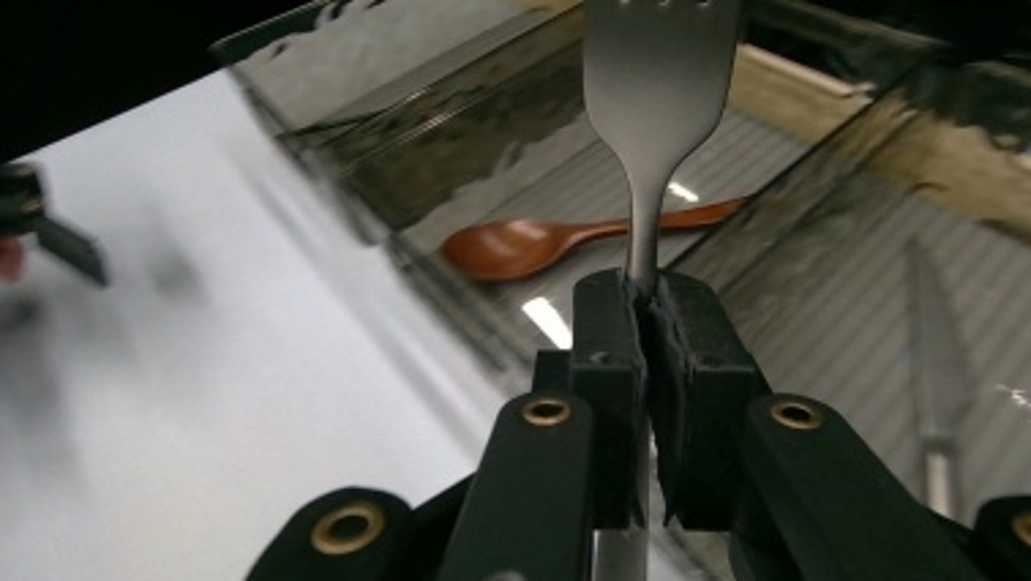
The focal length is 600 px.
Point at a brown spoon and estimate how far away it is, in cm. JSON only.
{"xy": [500, 252], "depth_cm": 31.2}
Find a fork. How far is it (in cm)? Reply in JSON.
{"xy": [661, 39], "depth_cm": 9.3}
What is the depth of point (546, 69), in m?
0.368
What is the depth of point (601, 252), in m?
0.322
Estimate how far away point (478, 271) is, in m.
0.310
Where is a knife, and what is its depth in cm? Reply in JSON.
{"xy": [942, 375], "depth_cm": 26.2}
